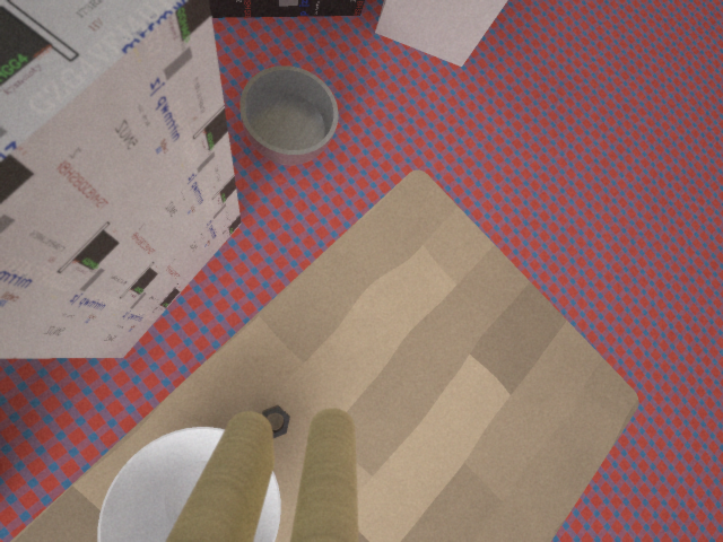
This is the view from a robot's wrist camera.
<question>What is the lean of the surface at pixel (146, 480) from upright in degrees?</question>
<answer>40</answer>
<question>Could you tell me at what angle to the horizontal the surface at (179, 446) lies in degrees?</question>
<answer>52</answer>
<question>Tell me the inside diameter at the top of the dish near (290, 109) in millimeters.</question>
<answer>55</answer>
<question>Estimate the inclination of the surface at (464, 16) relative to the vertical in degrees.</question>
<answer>0</answer>
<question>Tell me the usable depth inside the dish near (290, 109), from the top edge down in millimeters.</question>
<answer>21</answer>
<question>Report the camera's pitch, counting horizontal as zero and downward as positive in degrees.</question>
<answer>73</answer>
